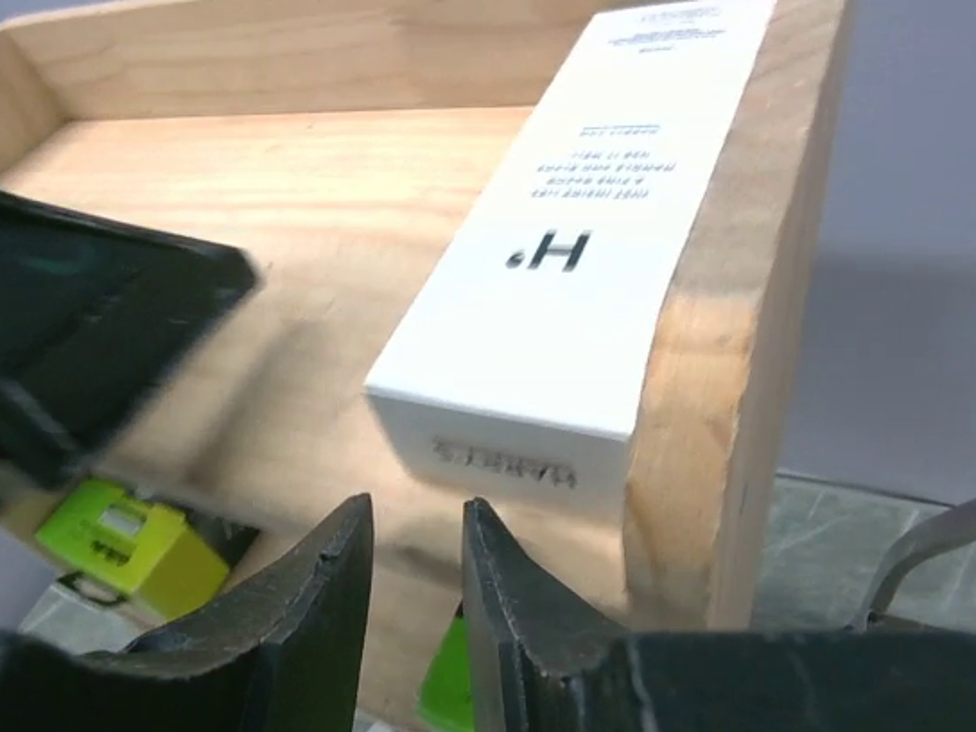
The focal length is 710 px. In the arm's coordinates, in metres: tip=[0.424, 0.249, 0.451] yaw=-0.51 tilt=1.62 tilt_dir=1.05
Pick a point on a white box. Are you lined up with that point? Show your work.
White box: pixel (503, 386)
Where the gripper would land, going straight down: (426, 539)
Error right in the picture ≈ 0.025 m
Error up in the picture ≈ 0.008 m
Picture right, in the arm's axes = (cos(yaw), sin(yaw)) = (cos(-0.51), sin(-0.51)) = (0.873, -0.488)
Picture up, in the arm's axes = (-sin(yaw), cos(yaw)) = (0.488, 0.873)
Move = error right · picture right + error up · picture up = 0.025 · (0.873, -0.488) + 0.008 · (0.488, 0.873) = (0.026, -0.005) m
Target = tip + move = (0.424, 0.249) + (0.026, -0.005) = (0.450, 0.244) m
Distance to move = √(0.026² + (-0.005)²) = 0.026 m
Lined up (within 0.02 m)? 0.026 ≥ 0.02, so no
